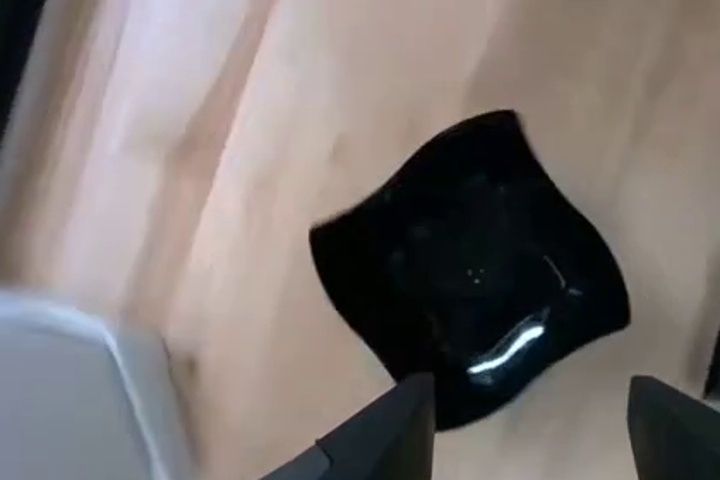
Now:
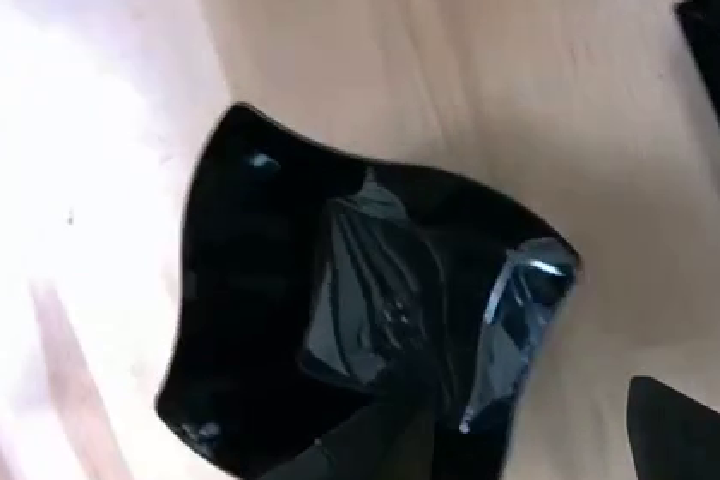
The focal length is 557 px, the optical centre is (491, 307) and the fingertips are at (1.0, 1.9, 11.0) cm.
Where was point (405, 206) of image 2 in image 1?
[531, 218]
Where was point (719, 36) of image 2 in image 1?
out of view
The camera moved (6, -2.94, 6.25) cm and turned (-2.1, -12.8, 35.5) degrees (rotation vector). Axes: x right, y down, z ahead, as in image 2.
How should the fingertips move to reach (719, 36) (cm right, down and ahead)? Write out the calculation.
Match in image 1: out of view, so can't triangulate
Depth by eye ~ 11.7 cm
Right of the camera = (x - centre x) * depth / focal length = (719 - 491) * 11.7 / 557 = 4.8 cm
Down from the camera = (y - centre y) * depth / focal length = (36 - 307) * 11.7 / 557 = -5.7 cm
From the fingertips = (right, down, depth) - fingertips = (4.8, -5.7, 11.7) - (1.0, 1.9, 11.0) = (3.8, -7.6, 0.7) cm
Would the fingertips close on that exact spot? no
